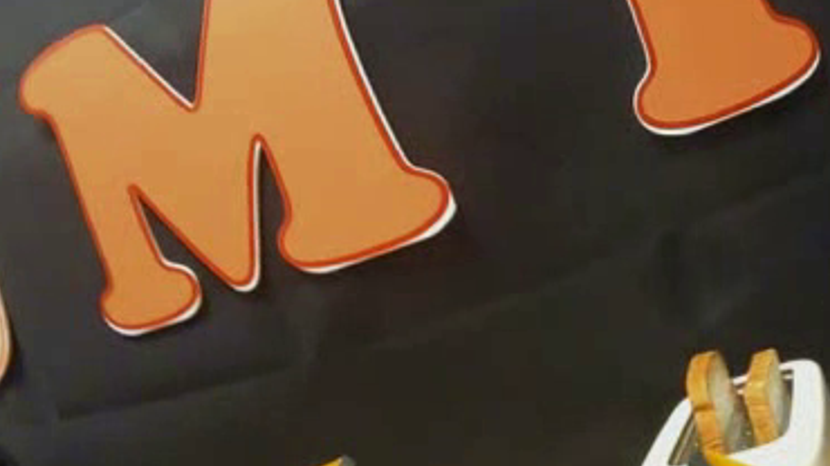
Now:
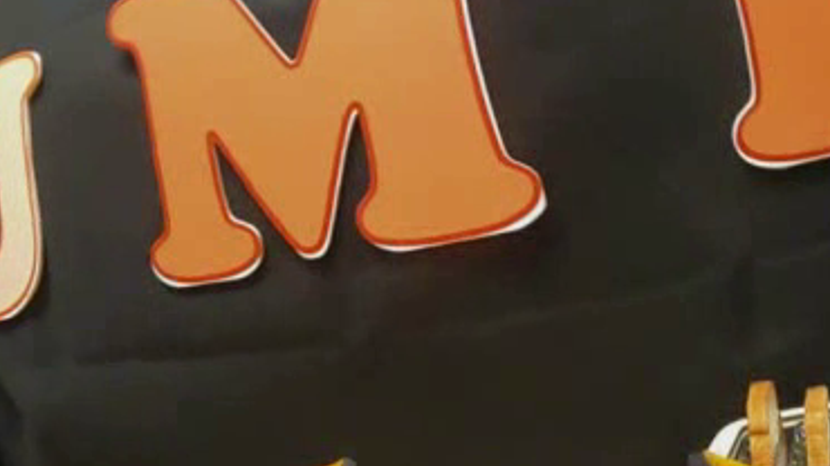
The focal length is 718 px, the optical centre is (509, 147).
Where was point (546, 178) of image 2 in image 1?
[451, 179]
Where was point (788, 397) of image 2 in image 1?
[735, 365]
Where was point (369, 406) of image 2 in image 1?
[332, 423]
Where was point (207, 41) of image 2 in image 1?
[111, 96]
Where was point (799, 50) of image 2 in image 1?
[690, 11]
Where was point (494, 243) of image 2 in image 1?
[414, 250]
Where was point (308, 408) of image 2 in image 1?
[279, 432]
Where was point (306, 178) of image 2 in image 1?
[225, 214]
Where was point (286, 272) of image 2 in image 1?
[225, 306]
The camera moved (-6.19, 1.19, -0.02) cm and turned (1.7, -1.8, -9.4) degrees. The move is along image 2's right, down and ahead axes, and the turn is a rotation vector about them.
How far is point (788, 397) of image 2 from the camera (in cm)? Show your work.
Match in image 1: (735, 365)
Lens distortion: too large to triangulate
Estimated depth ≈ 57.0 cm
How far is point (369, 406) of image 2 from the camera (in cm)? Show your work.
Match in image 1: (332, 423)
Lens distortion: too large to triangulate
Estimated depth ≈ 60.0 cm
